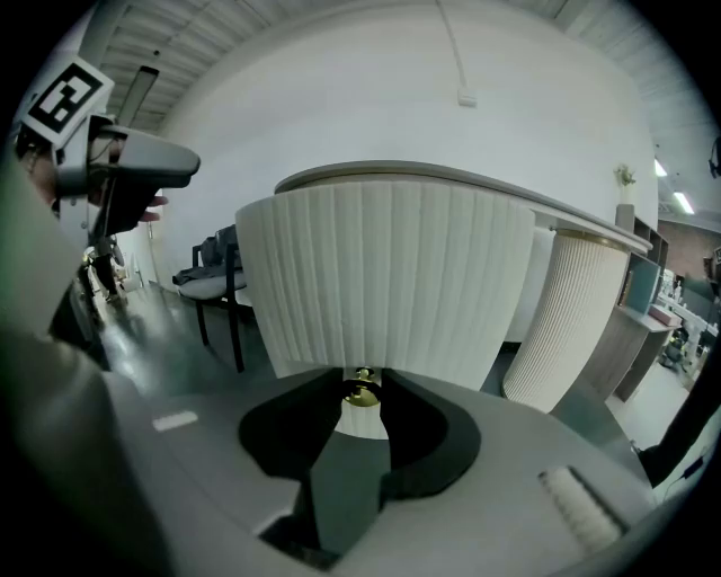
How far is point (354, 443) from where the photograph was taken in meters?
0.488

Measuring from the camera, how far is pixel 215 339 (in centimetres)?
89.4

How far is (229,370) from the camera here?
0.704m

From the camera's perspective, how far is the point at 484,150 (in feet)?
1.784

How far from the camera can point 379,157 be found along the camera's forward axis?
66.6 cm

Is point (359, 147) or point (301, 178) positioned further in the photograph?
point (359, 147)

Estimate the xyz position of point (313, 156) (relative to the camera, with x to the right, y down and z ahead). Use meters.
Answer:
(-0.260, -0.662, 0.720)

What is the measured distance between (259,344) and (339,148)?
1.160 meters

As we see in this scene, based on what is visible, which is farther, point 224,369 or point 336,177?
point 224,369

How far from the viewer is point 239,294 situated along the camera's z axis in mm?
1138

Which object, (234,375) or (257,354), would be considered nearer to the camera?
(234,375)

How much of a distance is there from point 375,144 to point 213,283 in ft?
3.334

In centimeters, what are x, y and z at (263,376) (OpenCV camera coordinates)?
(-49.3, 43.9, 69.4)

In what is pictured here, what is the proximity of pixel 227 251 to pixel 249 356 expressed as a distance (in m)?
0.586

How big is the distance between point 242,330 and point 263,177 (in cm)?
99.7

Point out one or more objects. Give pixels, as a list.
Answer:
- small brass knob (363, 392)

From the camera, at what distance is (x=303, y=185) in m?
0.220

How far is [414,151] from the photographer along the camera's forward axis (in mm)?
624
